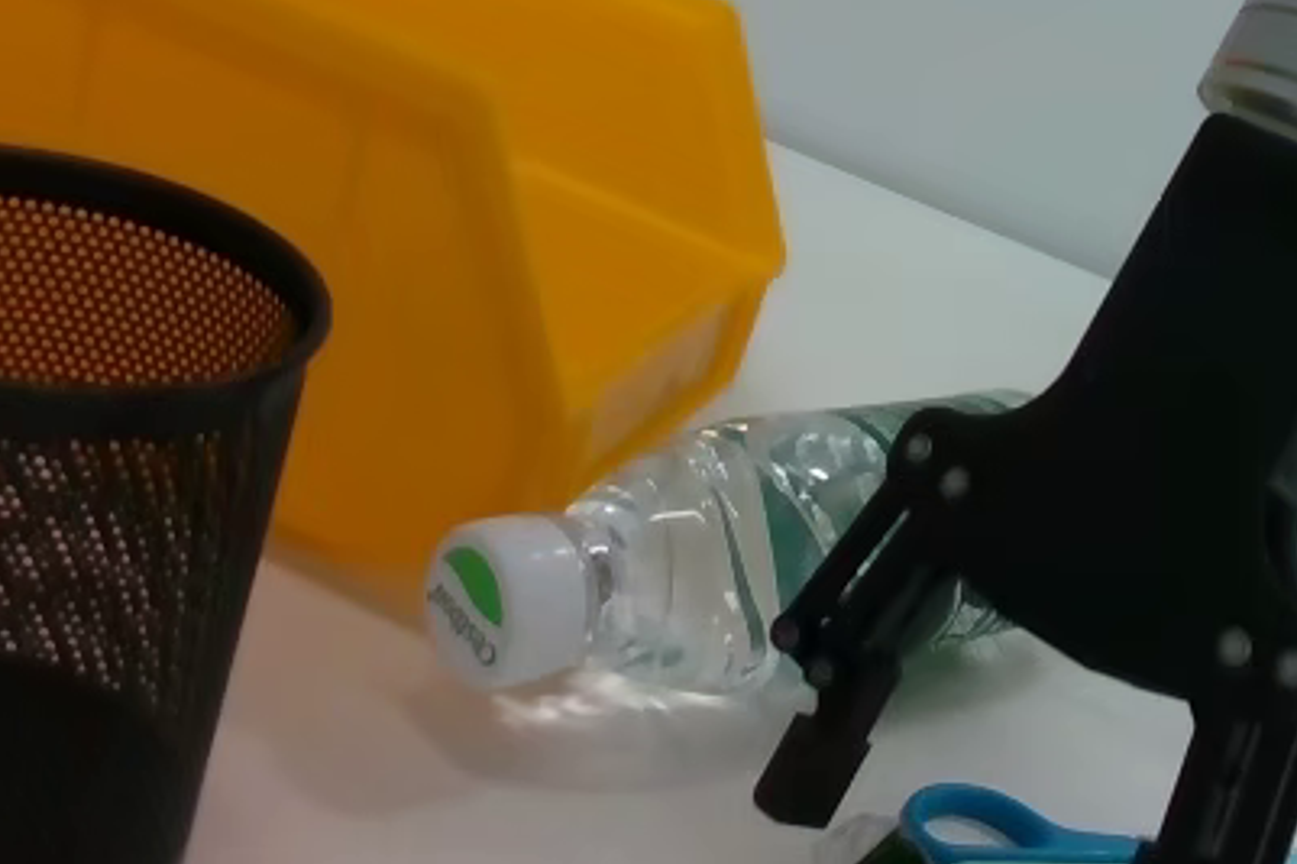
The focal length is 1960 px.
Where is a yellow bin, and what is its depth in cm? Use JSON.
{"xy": [490, 121], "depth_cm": 38.4}
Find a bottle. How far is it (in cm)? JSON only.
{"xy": [664, 577], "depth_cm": 39.9}
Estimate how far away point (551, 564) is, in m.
0.379
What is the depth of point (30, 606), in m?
0.275
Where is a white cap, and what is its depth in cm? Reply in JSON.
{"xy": [512, 593], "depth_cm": 37.1}
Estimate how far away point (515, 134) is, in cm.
52.4
